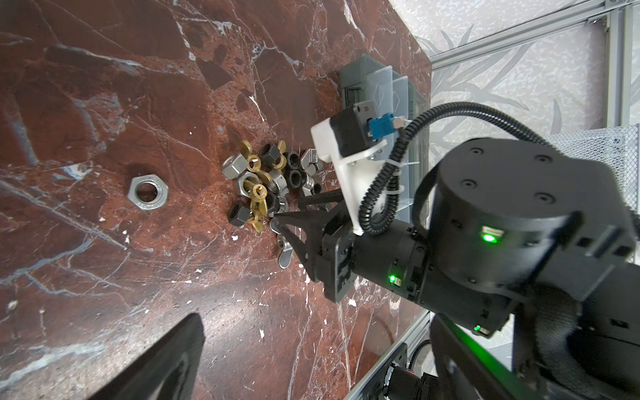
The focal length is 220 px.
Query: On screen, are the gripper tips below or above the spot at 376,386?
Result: above
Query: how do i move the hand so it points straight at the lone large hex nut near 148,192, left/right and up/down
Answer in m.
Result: left 0.133, up 0.013
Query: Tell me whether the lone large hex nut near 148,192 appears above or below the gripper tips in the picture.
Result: above
